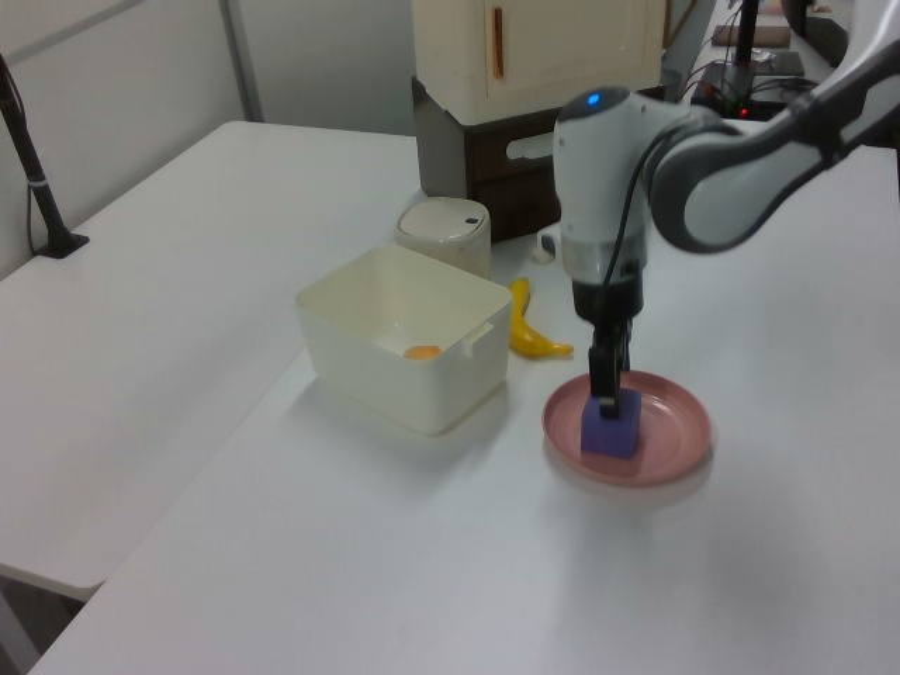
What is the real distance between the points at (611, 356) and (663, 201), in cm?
19.4
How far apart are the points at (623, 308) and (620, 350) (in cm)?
5.5
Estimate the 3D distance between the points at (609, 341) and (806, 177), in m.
0.264
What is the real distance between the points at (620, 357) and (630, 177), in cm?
20.5
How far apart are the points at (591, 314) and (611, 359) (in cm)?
5.3
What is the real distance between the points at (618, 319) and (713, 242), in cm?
17.1
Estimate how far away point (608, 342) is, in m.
0.905
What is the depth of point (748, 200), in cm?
73.1
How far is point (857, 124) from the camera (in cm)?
71.8
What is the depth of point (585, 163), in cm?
80.4
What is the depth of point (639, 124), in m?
0.804
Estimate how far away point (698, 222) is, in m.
0.739
